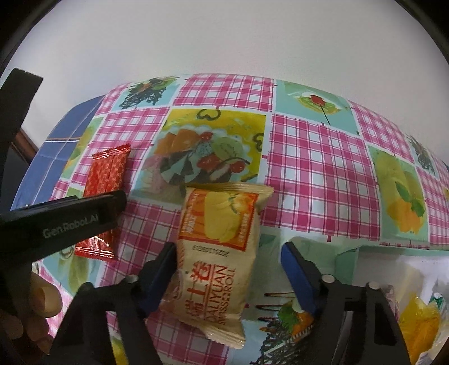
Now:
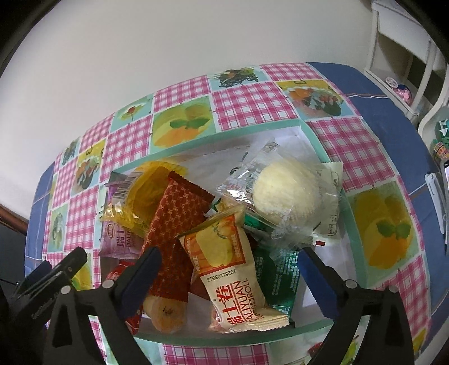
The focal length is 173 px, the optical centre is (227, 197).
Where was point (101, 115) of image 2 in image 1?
[243, 67]
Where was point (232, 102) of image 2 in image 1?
[430, 196]
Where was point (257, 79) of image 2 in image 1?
[434, 172]
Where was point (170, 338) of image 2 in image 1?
out of view
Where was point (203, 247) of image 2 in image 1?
moved
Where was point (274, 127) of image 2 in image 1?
out of view
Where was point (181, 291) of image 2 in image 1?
moved
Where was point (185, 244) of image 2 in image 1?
moved
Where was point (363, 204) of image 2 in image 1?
out of view
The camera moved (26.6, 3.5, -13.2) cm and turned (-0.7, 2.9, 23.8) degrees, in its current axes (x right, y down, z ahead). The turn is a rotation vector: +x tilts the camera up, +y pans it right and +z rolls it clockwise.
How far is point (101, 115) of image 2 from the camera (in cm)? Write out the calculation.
Match in image 1: (243, 67)
Lens distortion: too large to triangulate
Estimated depth ~ 32.5 cm
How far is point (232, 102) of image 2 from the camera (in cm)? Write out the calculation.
Match in image 1: (430, 196)
Lens distortion: too large to triangulate
Estimated depth ~ 26.0 cm
